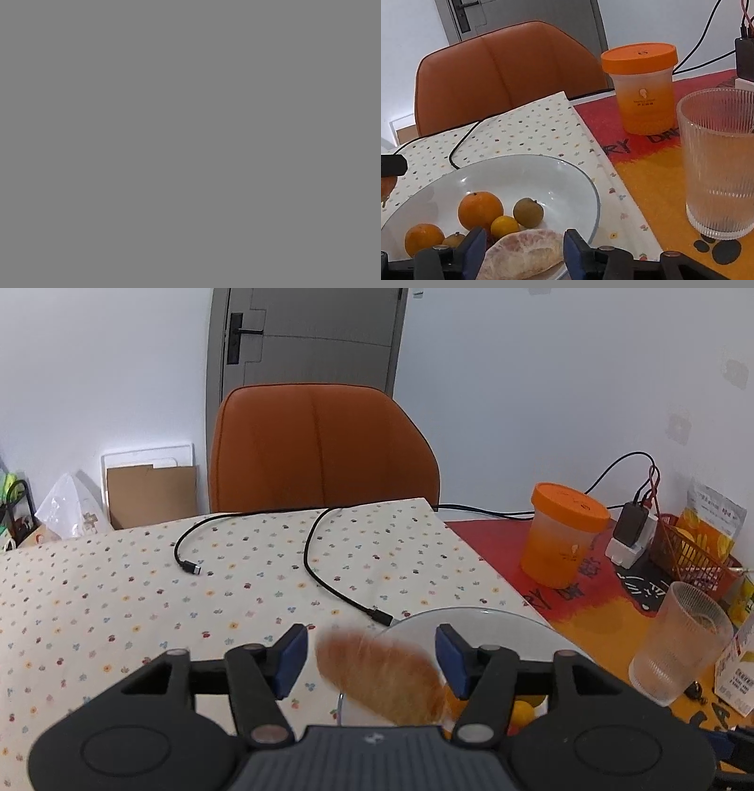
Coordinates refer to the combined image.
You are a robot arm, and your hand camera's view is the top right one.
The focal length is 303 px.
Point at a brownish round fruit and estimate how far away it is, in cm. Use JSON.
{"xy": [528, 212], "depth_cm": 26.0}
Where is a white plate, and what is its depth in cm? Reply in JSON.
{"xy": [567, 178], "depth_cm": 27.8}
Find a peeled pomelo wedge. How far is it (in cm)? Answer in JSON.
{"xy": [518, 265], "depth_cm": 21.4}
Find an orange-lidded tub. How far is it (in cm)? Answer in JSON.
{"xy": [642, 87], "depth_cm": 34.0}
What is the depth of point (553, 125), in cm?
47.3
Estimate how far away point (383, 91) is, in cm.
168.0
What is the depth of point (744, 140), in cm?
14.8
